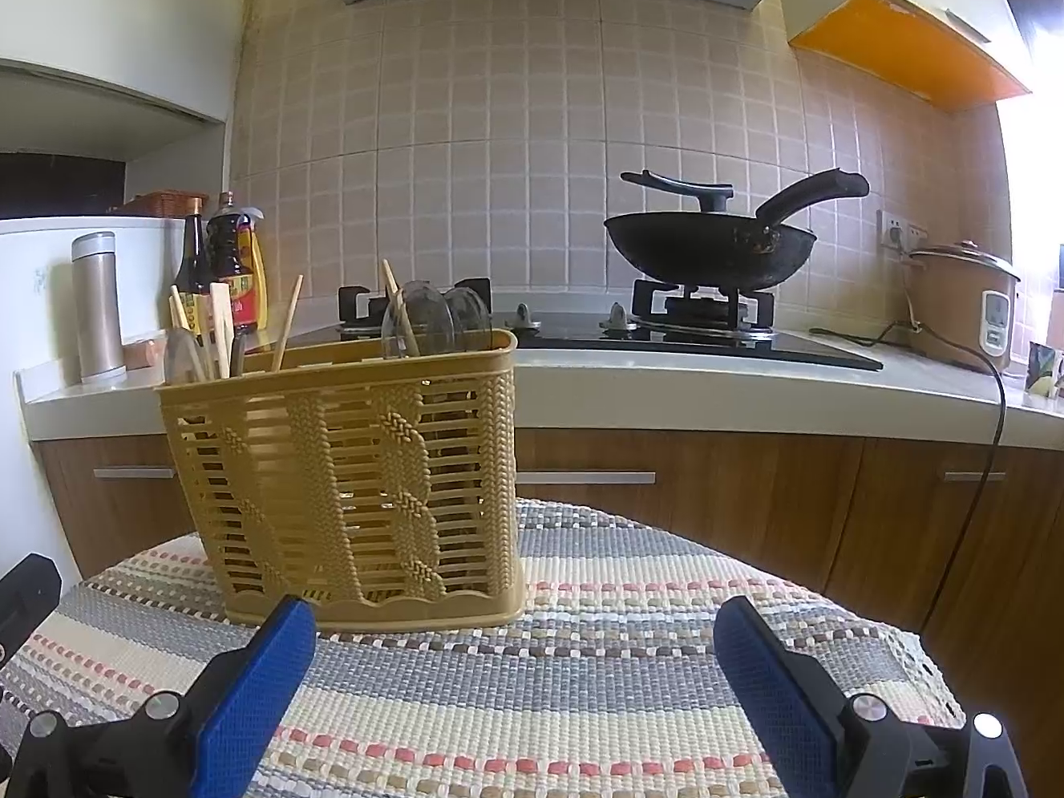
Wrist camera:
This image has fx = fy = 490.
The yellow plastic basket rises 14.2 cm from the table.
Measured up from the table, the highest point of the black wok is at 27.2 cm.
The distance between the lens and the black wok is 52.6 cm.
